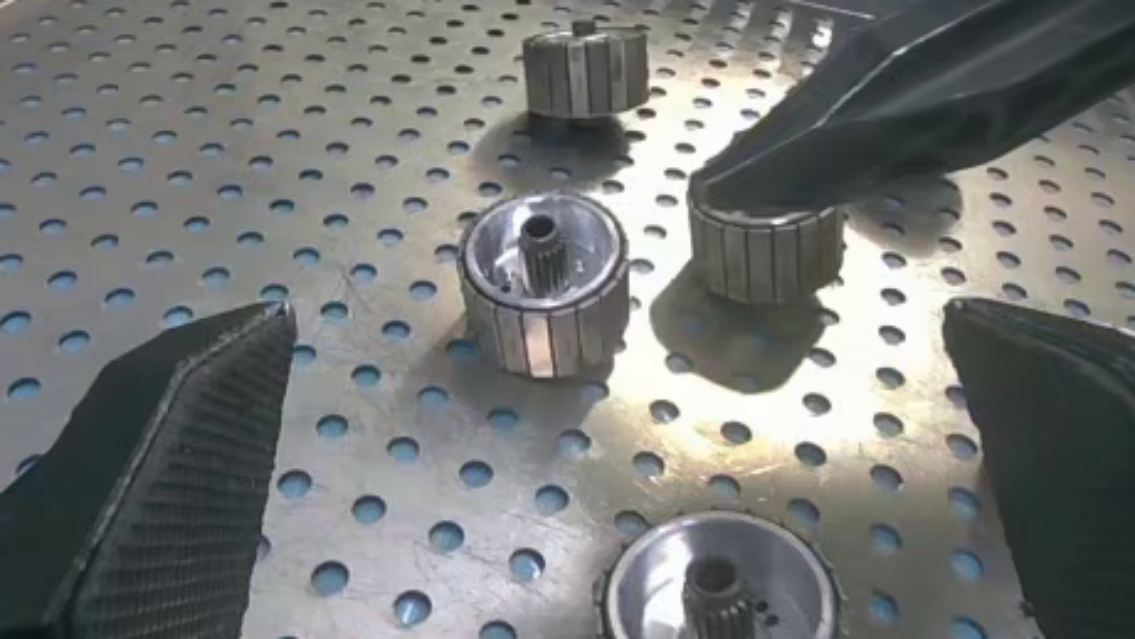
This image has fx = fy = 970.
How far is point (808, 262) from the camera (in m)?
0.212
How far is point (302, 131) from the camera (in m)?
0.270
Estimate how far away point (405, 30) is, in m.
0.326
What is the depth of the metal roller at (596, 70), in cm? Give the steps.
True span ≈ 3.4 cm
Edges: (524, 70), (647, 70)
Span in the image = 647 - 524 = 123 px
Depth = focal length × true span / span in the image = 970 × 3.4 / 123 = 26.8 cm
